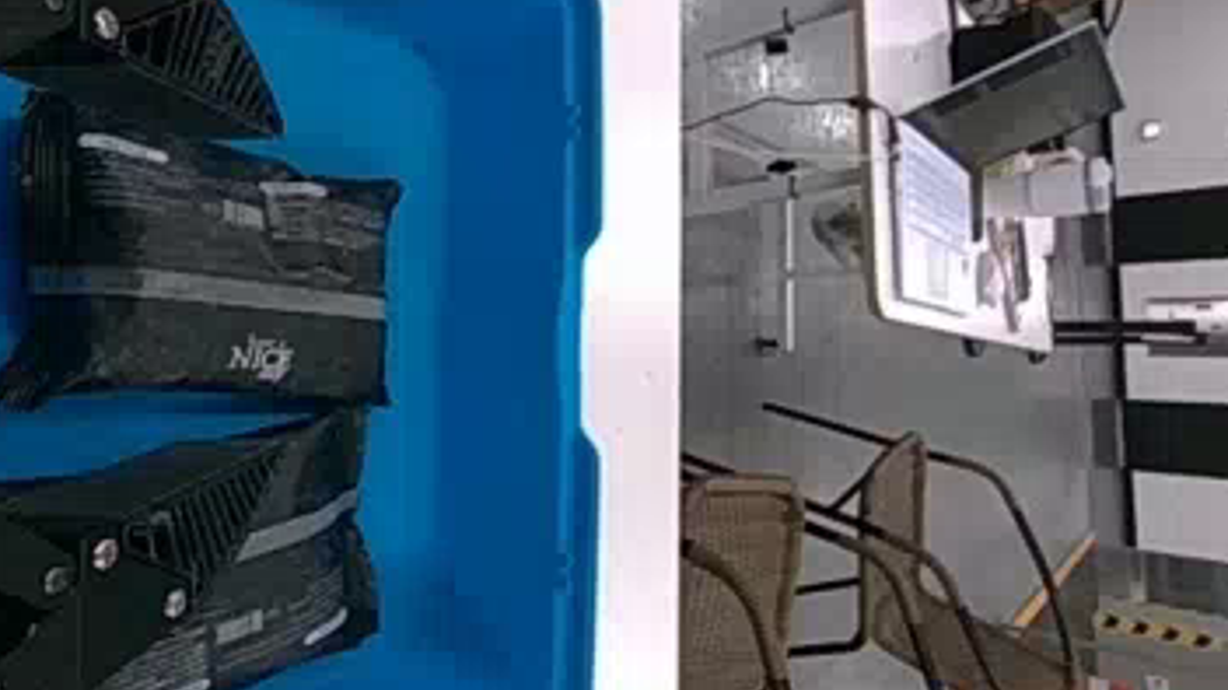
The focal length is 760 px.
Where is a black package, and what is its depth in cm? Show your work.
Location: (208, 253)
Endpoints: (24, 250), (381, 299)
Apparent size = √((381 - 24)² + (299 - 250)²) = 360 px
Real size ≈ 11.2 cm
Depth = focal length × real size / apparent size = 760 × 11.2 / 360 = 23.6 cm
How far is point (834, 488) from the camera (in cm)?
254.4
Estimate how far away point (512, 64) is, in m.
0.329
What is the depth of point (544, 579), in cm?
29.4
